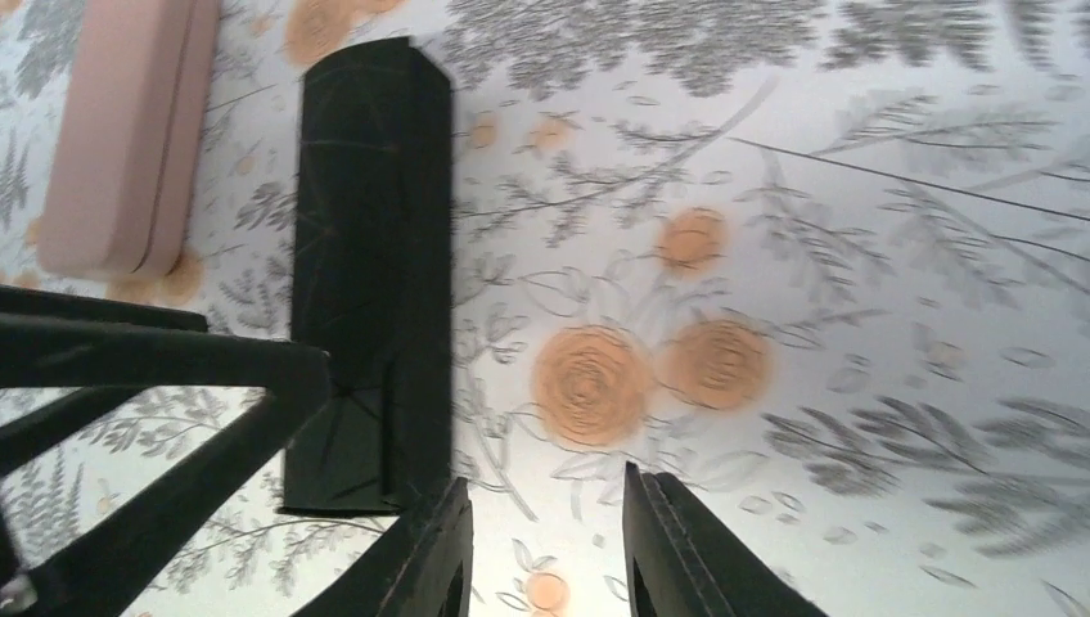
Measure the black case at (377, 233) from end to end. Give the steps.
True size ~ 16.0 cm
Endpoints: (365, 512), (387, 40)
Size in the image = sqrt((387 - 365)**2 + (512 - 40)**2) = 473 px
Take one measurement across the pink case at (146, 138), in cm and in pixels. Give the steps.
True size ~ 7.1 cm
Endpoints: (62, 122), (197, 148)
Size in the image = sqrt((197 - 62)**2 + (148 - 122)**2) = 137 px
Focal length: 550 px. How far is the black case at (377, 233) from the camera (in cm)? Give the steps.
Distance from the camera = focal length * true size / size in the image = 550 * 16.0 / 473 = 18.6 cm
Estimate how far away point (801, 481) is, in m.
0.15
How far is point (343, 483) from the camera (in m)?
0.17
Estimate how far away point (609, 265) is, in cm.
18.2
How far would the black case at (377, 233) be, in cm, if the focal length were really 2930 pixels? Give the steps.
Distance from the camera = focal length * true size / size in the image = 2930 * 16.0 / 473 = 99.1 cm
